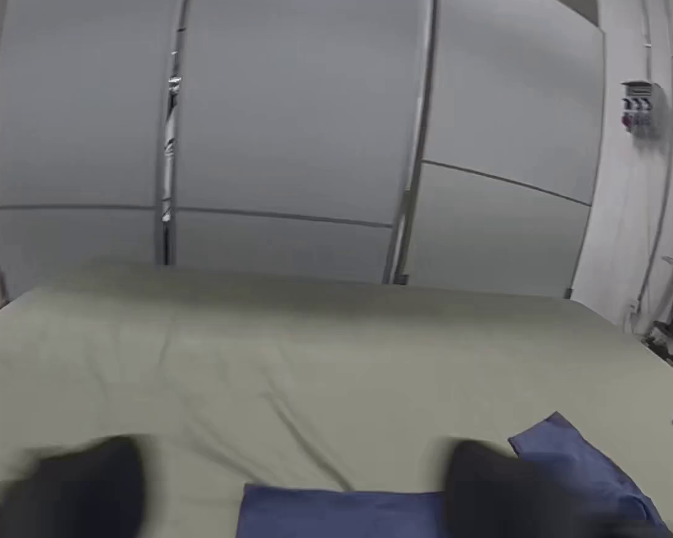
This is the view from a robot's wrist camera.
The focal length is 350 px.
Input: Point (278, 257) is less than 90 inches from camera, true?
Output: Yes
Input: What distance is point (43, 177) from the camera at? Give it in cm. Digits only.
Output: 114.4
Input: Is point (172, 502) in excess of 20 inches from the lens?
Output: No
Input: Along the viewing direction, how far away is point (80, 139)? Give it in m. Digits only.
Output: 1.140
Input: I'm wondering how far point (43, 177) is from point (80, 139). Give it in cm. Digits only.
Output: 25.8
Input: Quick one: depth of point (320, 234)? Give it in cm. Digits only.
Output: 148.6
